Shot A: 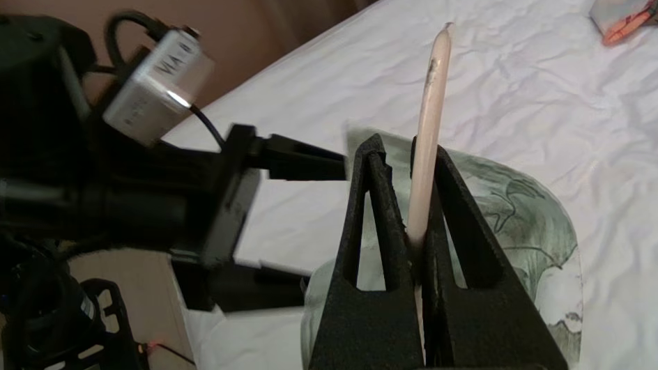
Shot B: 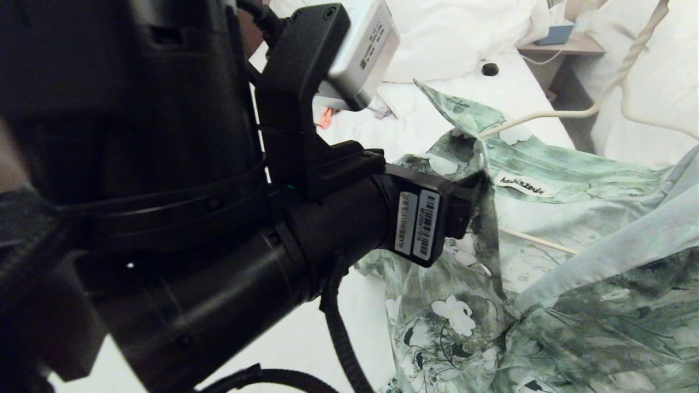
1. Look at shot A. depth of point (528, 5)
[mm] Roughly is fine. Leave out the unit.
791
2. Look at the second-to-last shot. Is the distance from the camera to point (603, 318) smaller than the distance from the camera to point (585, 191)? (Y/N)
Y
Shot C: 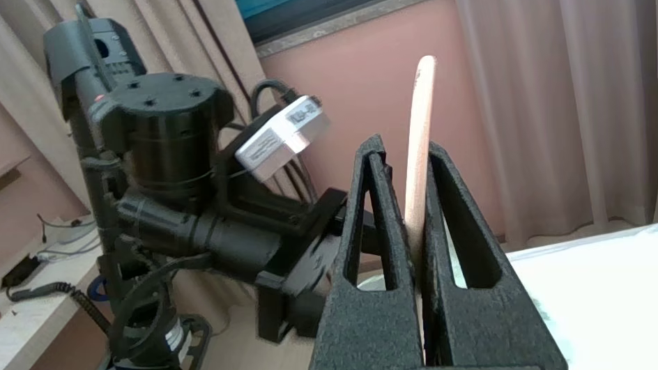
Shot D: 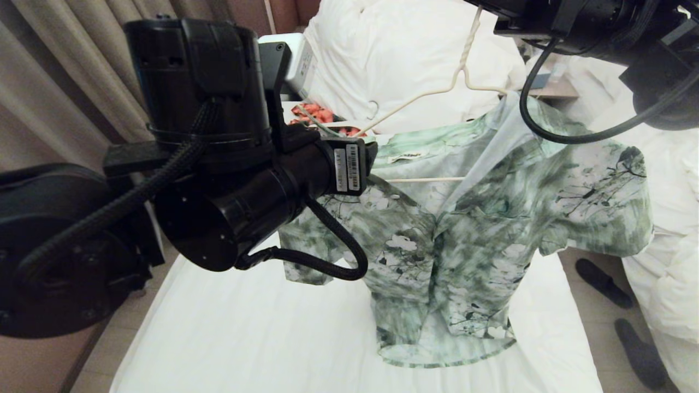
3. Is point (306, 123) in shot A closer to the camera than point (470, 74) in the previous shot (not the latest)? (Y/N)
Y
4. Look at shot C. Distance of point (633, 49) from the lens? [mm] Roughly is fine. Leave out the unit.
1324
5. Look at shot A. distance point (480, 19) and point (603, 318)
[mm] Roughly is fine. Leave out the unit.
566
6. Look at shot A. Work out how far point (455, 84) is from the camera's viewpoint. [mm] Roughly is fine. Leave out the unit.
753
